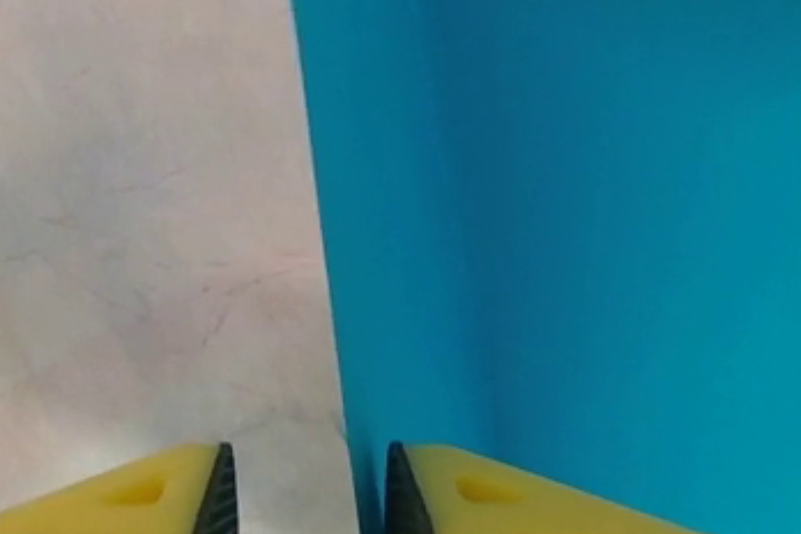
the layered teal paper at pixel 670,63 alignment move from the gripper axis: Right by 5.3 cm and up by 2.5 cm.
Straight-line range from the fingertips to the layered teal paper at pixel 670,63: 8.2 cm.
